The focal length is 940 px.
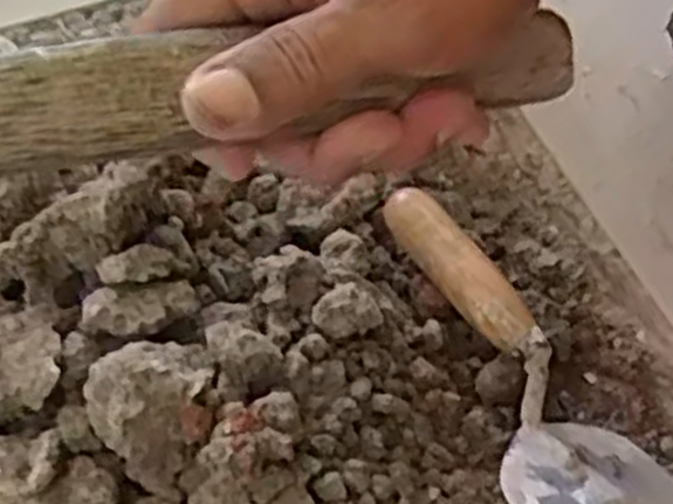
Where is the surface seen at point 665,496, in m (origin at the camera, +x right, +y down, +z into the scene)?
(0.166, 0.123, 0.468)

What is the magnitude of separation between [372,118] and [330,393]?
20.6 cm

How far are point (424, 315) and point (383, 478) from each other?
0.355 feet

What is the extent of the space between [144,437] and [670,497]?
26.0cm

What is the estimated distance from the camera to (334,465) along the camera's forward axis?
17.45 inches

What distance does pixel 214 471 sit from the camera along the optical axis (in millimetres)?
403

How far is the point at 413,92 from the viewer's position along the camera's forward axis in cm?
30.0

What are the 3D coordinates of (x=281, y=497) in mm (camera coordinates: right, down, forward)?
(-23, 107, 417)

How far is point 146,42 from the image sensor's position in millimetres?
260

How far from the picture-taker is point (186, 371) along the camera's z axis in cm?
43.0

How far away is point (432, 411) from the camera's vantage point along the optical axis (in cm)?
48.6

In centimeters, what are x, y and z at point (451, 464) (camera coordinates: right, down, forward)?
(5.8, 10.7, 47.5)

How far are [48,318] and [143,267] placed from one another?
51 mm

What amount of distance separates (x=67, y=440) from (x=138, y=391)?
48 mm

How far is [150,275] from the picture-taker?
45.3 centimetres

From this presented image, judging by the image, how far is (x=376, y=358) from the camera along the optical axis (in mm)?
485

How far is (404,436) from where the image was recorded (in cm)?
47.2
